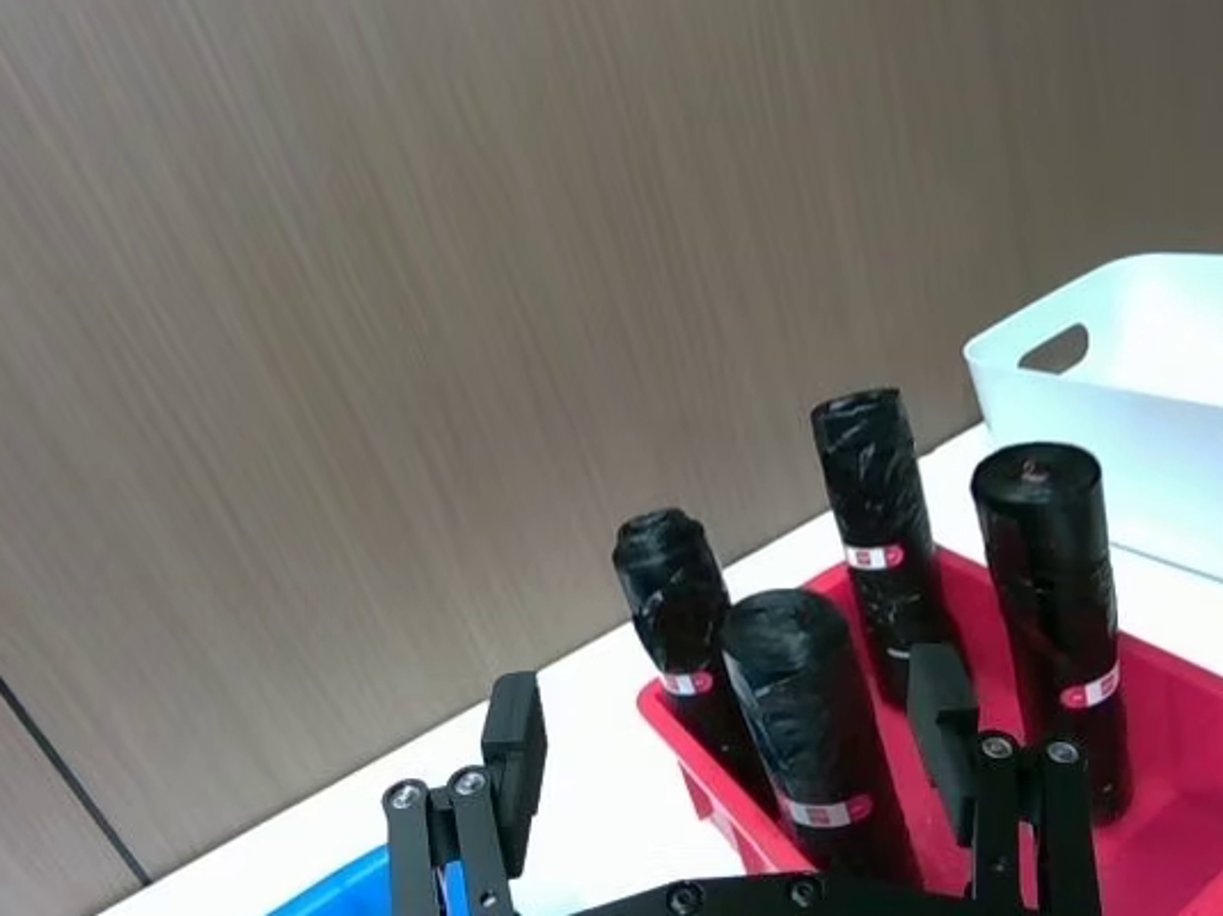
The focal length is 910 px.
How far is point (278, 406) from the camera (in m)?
0.487
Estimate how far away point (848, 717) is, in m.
0.295
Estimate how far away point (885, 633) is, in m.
0.446
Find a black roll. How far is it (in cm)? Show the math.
Position in the image: (800, 681)
Edge pixels: (764, 761), (875, 726)
Apparent size = √((875 - 764)² + (761 - 726)²) = 116 px
Real size ≈ 3.9 cm
Depth = focal length × real size / apparent size = 910 × 3.9 / 116 = 30.6 cm
